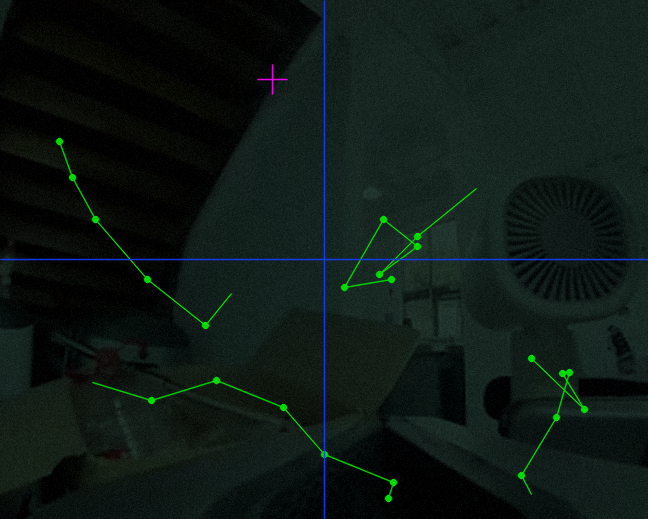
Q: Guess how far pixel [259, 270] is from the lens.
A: 1.61 meters
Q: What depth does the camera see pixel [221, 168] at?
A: 1.98 meters
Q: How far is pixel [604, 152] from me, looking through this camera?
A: 2.35 meters
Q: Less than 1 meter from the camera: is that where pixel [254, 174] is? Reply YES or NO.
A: NO
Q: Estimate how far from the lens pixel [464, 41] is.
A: 1.65 meters
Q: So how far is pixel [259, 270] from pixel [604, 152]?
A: 3.12 meters
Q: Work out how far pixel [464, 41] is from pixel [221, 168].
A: 1.63 meters
